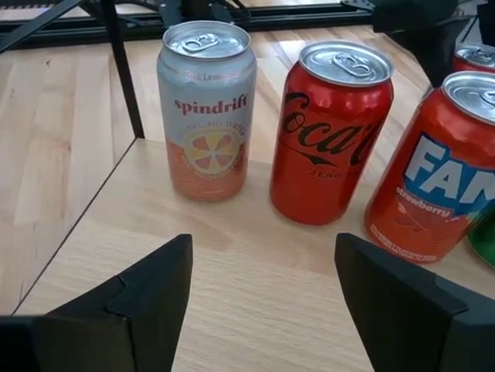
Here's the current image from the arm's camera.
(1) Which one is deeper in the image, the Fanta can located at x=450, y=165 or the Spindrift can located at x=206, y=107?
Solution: the Spindrift can
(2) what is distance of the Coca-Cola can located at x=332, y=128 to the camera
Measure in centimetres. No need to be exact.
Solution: 19 cm
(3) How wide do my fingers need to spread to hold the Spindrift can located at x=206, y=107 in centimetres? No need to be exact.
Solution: 6 cm
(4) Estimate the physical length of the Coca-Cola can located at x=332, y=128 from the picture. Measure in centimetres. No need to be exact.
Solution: 13 cm
